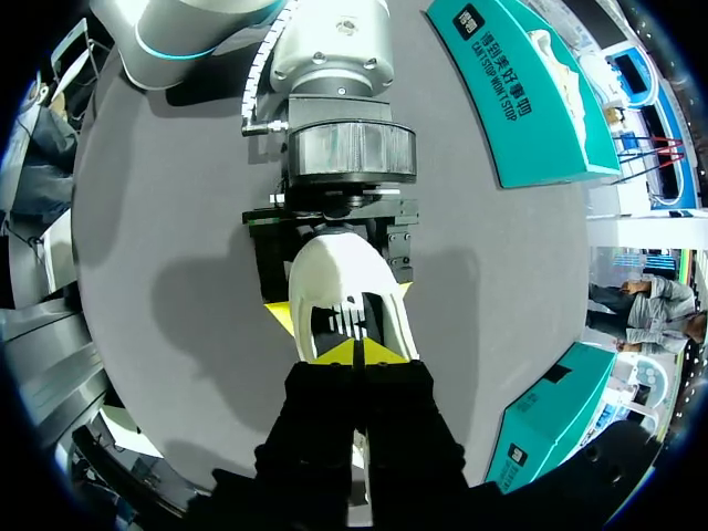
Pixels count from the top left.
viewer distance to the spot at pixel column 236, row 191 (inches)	8
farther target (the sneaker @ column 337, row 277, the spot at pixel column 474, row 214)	spot at pixel column 474, row 214
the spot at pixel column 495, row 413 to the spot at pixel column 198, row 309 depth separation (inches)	4
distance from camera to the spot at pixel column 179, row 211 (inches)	7
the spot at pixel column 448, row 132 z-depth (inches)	10
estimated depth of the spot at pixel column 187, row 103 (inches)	7
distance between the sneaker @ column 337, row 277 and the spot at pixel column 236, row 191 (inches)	6
